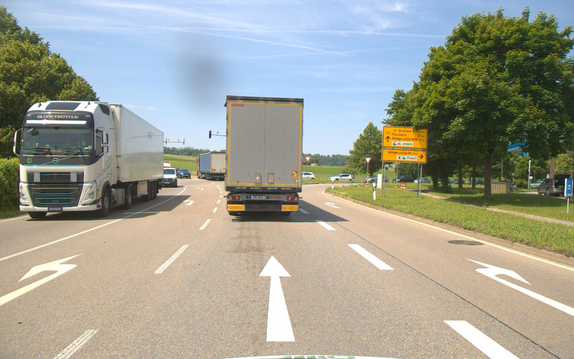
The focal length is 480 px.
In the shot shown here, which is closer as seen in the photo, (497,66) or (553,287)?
(553,287)

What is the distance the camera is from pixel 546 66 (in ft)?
89.2

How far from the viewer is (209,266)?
8228 mm

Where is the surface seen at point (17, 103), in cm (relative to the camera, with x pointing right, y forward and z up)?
(-1823, 3204, 464)

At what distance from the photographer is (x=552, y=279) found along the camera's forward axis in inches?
294

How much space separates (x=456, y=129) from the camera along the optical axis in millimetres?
27112

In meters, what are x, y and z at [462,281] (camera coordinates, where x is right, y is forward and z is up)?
(2.56, 7.22, -1.50)

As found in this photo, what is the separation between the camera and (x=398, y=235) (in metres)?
12.9

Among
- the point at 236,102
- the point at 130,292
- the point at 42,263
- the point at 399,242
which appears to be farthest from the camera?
the point at 236,102

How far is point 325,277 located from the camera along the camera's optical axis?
24.6ft

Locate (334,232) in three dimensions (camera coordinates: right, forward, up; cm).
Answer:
(120, 1343, -147)

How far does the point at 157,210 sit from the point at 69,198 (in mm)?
4369

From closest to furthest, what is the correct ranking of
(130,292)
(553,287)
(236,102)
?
(130,292) < (553,287) < (236,102)

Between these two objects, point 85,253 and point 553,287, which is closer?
point 553,287

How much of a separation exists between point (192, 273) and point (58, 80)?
101ft

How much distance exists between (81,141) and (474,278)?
1540 centimetres

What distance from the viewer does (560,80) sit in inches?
1095

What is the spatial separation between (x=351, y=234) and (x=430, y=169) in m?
37.9

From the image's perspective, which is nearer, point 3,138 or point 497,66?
point 497,66

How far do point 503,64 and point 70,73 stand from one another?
96.1 ft

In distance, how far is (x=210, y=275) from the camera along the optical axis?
7387 millimetres

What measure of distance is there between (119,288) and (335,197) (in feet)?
93.6

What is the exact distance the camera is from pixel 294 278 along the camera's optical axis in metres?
7.26
